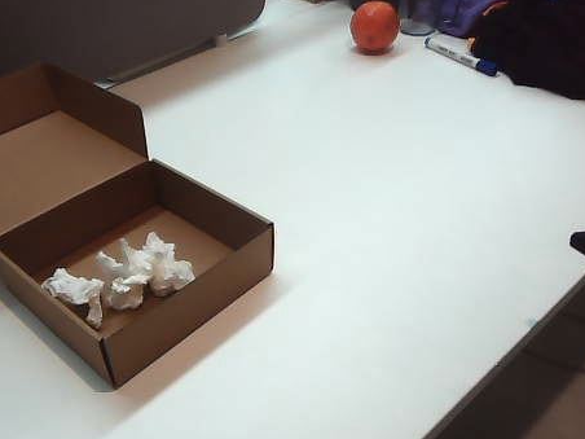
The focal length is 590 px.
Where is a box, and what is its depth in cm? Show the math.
Location: (35, 153)
Opposite edges: (2, 277), (142, 127)
Size in the image = √((142 - 2)² + (277 - 127)²) = 205 px
Real size ≈ 22.0 cm
Distance = focal length · real size / size in the image = 590 · 22.0 / 205 = 63.3 cm
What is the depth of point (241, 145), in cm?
78.4
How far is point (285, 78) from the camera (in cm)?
92.5
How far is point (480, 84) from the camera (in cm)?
88.2
